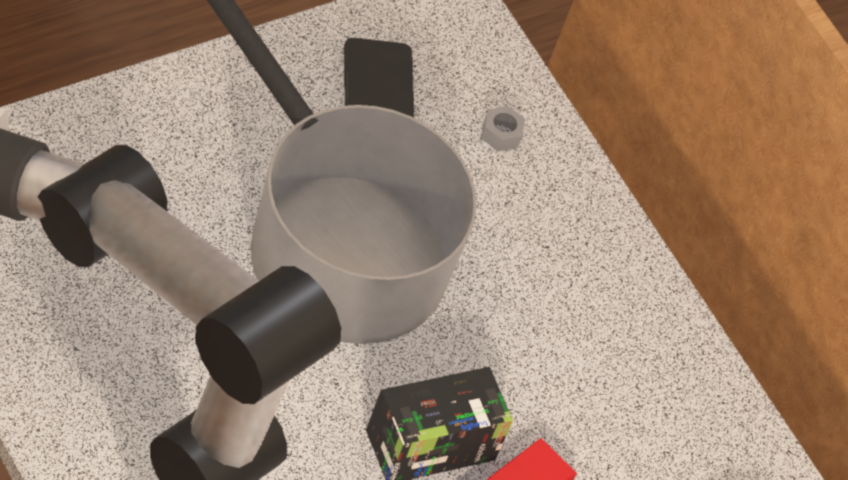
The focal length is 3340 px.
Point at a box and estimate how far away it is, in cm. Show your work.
Location: (438, 424)
Edges: (370, 440), (508, 409)
Apparent size = √((508 - 370)² + (440 - 409)²) = 141 px
Physical size ≈ 13.2 cm
Distance from the camera = focal length × physical size / apparent size = 3340 × 13.2 / 141 = 312.7 cm
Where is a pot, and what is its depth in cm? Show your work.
Location: (358, 203)
Edges: (252, 262), (353, 105)
Apparent size = √((353 - 252)² + (262 - 105)²) = 187 px
Physical size ≈ 17.8 cm
Distance from the camera = focal length × physical size / apparent size = 3340 × 17.8 / 187 = 317.9 cm
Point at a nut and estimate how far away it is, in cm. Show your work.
Location: (499, 136)
Edges: (483, 125), (522, 132)
Apparent size = √((522 - 483)² + (132 - 125)²) = 40 px
Physical size ≈ 4.0 cm
Distance from the camera = focal length × physical size / apparent size = 3340 × 4.0 / 40 = 334.0 cm
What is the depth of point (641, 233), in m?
3.314
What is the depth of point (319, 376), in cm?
313.8
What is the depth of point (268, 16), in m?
4.314
